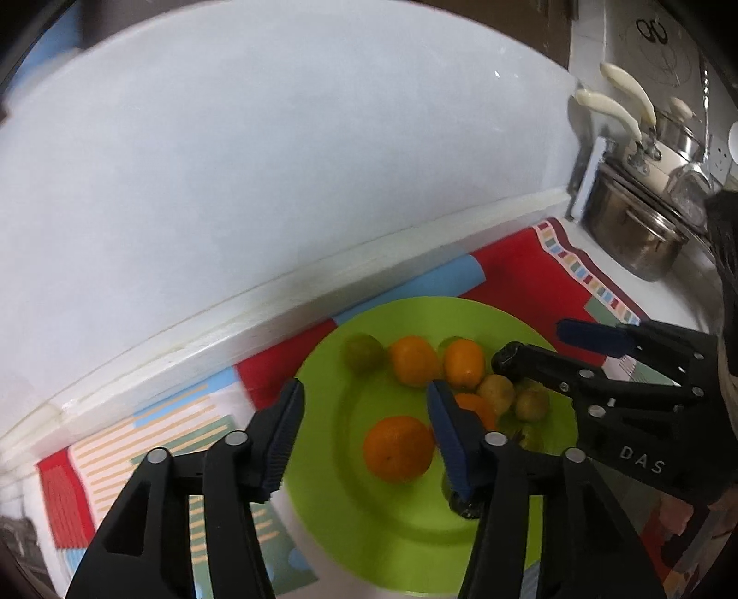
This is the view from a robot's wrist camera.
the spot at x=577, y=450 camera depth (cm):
6.4
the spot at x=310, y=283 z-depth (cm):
20.4
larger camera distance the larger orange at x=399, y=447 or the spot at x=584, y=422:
larger orange at x=399, y=447
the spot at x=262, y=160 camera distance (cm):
13.0
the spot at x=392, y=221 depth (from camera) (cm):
21.4
